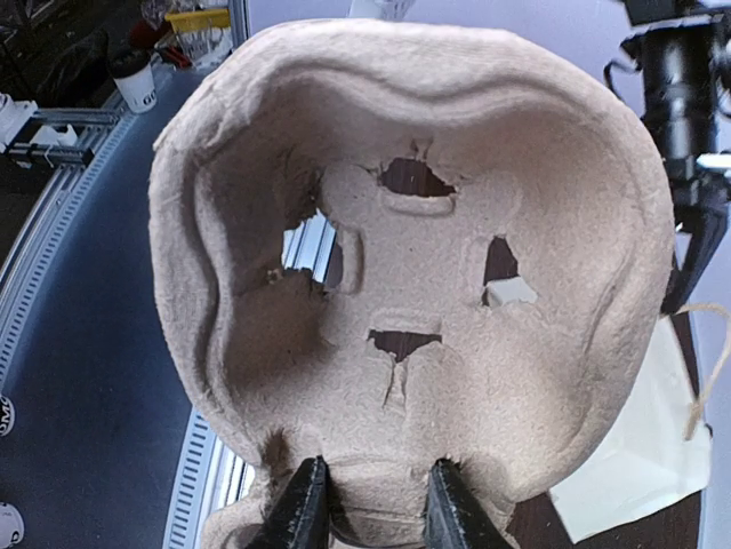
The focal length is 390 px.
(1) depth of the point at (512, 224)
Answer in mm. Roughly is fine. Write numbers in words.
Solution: ninety-three millimetres
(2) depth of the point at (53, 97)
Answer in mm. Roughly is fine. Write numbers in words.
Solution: one thousand eight millimetres
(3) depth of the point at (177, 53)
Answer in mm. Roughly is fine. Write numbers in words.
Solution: seven hundred forty-two millimetres
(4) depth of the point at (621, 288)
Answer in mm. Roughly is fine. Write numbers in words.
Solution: sixty-seven millimetres
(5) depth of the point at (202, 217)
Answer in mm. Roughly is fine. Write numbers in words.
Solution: seventy-three millimetres
